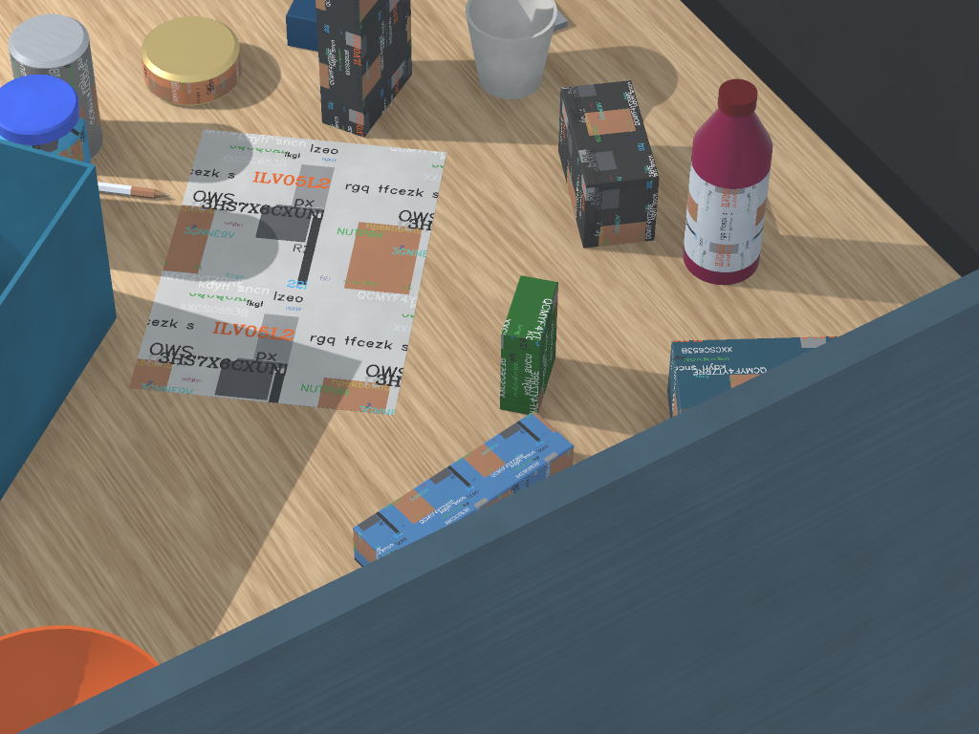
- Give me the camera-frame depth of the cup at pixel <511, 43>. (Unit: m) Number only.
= 2.28
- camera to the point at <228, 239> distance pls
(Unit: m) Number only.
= 2.23
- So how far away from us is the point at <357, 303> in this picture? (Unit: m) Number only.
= 2.18
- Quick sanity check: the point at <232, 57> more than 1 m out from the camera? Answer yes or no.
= Yes
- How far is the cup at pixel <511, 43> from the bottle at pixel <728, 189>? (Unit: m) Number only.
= 0.27
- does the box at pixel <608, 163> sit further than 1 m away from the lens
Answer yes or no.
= Yes
